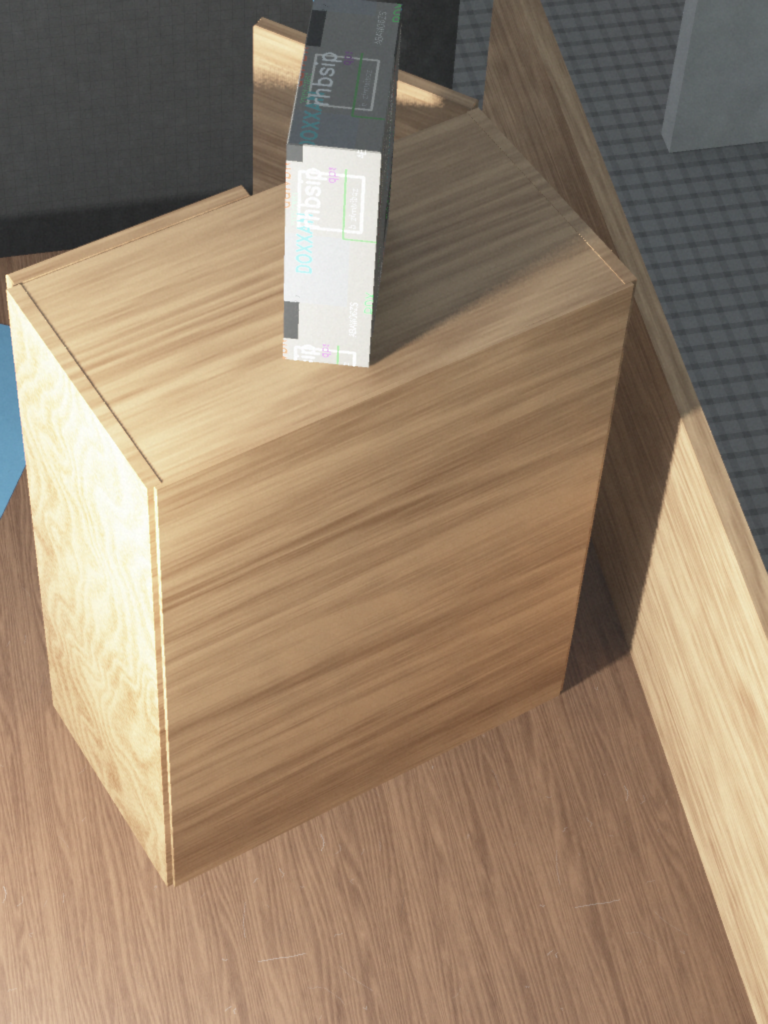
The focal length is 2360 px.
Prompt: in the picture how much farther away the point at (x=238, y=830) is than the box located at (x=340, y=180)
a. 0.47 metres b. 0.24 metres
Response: a

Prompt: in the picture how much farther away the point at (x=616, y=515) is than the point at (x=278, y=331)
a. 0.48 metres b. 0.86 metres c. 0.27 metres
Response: a

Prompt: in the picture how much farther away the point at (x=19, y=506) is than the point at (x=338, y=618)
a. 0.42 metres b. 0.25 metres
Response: a

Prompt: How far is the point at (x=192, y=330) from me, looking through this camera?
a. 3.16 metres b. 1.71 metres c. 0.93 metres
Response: b

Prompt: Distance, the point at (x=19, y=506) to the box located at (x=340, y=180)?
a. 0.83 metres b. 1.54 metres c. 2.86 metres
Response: a

